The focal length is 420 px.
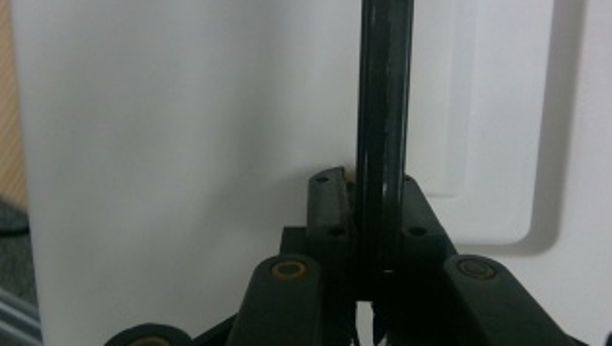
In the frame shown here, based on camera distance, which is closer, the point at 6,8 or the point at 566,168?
the point at 566,168

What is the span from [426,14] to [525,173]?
0.068 metres

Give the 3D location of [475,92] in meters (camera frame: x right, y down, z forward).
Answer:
(0.057, -0.027, 0.142)

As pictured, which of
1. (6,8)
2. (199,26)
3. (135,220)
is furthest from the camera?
(6,8)

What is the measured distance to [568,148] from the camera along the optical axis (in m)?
0.141

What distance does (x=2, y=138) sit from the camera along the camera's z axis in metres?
0.190

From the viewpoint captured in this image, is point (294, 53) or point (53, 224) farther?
point (53, 224)

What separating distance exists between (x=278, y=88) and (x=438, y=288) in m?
0.081

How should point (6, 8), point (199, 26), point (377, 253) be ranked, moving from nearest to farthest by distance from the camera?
point (377, 253) < point (199, 26) < point (6, 8)

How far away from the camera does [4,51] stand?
180mm

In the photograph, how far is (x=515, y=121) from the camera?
0.145m

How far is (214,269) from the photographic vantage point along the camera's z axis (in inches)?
6.04

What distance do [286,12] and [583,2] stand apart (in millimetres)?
91

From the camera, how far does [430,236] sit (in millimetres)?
79

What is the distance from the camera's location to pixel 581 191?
14.5 centimetres

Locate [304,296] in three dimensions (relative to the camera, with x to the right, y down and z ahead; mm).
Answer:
(0, 20, 66)

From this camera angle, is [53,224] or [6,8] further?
[6,8]

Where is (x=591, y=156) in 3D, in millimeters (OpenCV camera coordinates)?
(98, -6, 141)

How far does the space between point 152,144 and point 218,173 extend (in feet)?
0.075

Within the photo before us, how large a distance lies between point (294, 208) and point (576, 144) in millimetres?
98

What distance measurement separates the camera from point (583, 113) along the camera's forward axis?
137 millimetres

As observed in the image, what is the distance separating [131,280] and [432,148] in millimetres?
121

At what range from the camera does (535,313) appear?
0.061 m
